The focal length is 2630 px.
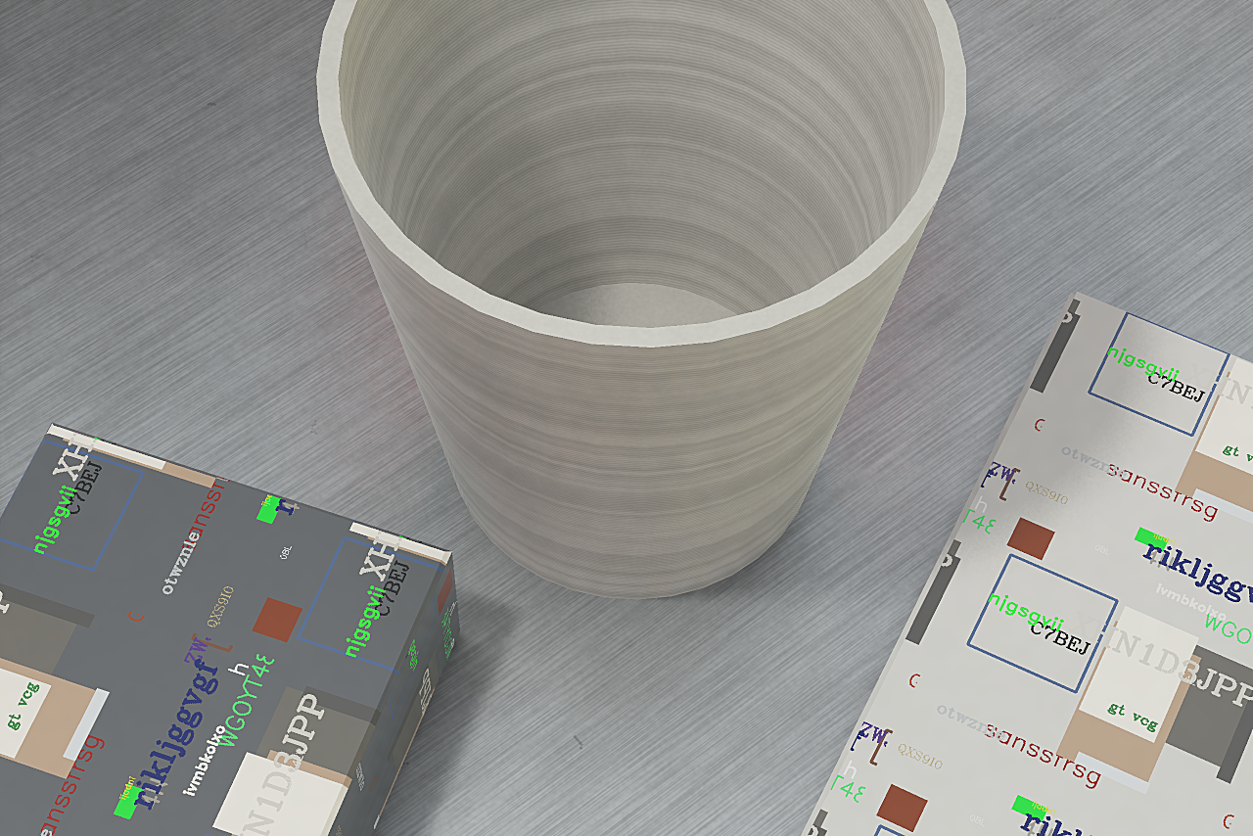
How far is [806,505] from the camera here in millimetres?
443

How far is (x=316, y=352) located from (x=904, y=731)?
0.124 metres

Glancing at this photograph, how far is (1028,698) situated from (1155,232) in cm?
10.3

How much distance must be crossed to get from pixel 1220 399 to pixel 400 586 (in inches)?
5.59

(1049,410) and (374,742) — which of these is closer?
(374,742)

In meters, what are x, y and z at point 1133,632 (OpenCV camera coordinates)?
(0.080, 0.034, 0.418)

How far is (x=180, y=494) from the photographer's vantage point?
1.344 feet

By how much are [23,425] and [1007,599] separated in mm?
169

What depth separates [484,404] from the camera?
1.233 feet

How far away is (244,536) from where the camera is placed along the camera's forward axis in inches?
15.99

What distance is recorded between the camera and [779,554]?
1.439ft

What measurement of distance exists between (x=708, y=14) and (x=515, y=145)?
3.9 cm

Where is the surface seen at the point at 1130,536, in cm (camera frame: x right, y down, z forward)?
(8.2, 1.9, 42.7)

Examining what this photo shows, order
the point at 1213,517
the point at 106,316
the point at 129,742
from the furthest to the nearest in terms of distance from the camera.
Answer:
the point at 106,316, the point at 1213,517, the point at 129,742

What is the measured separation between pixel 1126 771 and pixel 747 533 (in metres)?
0.069

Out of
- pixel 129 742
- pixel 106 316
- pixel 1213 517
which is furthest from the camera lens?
pixel 106 316

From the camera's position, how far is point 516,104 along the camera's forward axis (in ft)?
1.374

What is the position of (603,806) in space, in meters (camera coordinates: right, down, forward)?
(-0.004, 0.061, 0.415)

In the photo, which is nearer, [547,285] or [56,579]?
[56,579]

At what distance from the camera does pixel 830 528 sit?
17.37 inches

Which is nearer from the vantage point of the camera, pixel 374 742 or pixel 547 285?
pixel 374 742

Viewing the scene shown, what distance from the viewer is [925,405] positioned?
1.488ft

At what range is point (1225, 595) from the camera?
0.421 meters
